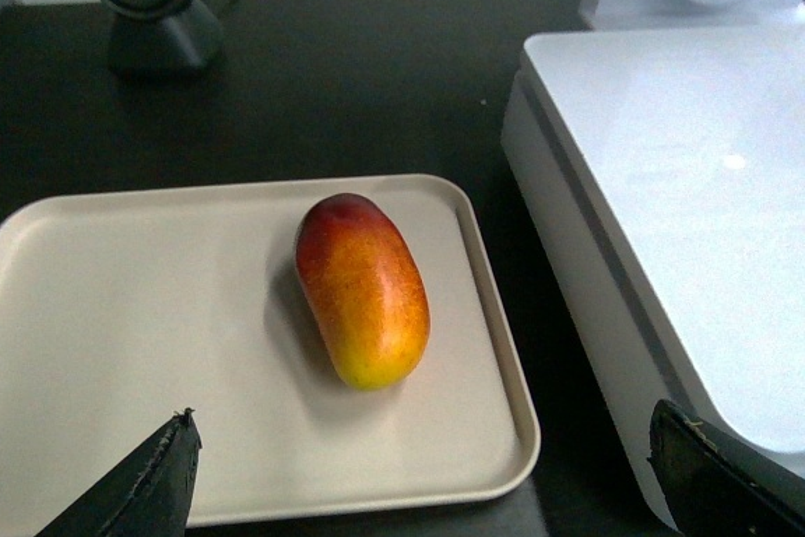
the beige tray seen at (120, 309) along-axis distance ahead of gripper	8 inches
the mango seen at (359, 274) left-right relation to gripper	left
the mango seen at (359, 274) along-axis offset from the jaw tips	6 inches
the beige tray seen at (120, 309) left-right relation to gripper	left
